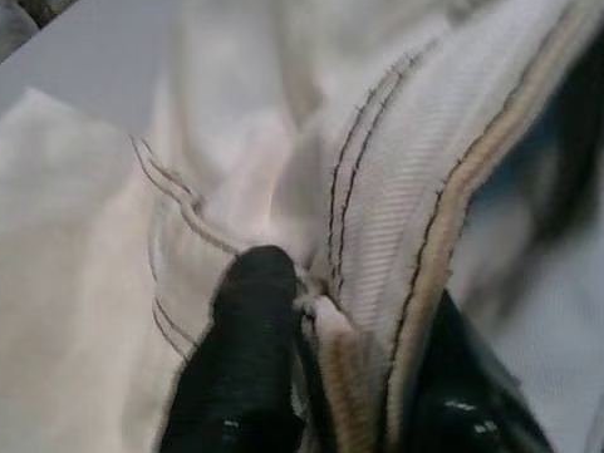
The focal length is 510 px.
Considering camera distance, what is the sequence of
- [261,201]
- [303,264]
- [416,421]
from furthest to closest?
[261,201] → [303,264] → [416,421]

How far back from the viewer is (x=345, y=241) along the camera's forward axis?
0.069 meters

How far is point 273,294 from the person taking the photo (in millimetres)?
66

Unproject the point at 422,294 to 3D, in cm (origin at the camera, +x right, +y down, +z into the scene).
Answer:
(1.4, 0.8, 6.0)

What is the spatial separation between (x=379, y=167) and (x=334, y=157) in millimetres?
12

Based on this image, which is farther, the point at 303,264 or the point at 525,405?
the point at 303,264

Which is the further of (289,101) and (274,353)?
(289,101)

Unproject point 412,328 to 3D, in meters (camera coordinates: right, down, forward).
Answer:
(0.013, 0.012, 0.060)

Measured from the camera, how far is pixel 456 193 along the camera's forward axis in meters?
0.060

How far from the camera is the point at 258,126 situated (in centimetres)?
13.5

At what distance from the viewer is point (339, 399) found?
0.063 m

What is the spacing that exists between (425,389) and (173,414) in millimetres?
30

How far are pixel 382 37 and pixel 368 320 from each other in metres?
0.057

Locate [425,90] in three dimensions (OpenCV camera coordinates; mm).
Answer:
(16, -18, 68)

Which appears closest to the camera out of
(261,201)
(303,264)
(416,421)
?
(416,421)

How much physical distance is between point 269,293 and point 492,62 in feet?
0.136

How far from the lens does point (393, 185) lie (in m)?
0.064

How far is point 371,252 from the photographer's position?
6.5 centimetres

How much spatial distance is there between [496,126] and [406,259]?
0.020m

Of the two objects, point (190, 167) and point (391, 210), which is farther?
point (190, 167)

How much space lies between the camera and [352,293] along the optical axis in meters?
0.066

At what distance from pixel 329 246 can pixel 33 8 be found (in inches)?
44.04

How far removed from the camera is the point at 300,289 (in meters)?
0.071
